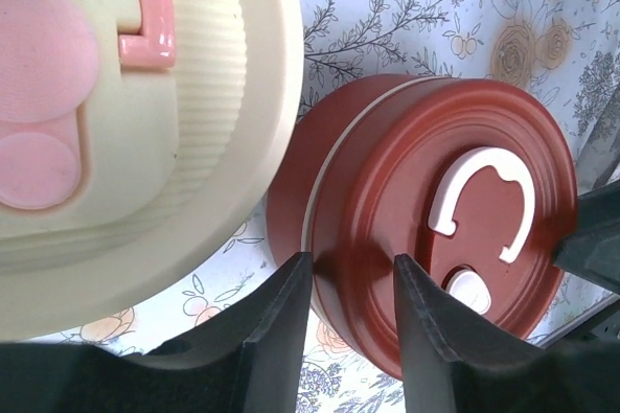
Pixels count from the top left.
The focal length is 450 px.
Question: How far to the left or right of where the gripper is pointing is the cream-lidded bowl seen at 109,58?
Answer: 5cm to the left

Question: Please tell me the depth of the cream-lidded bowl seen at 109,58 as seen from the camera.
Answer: Approximately 9cm

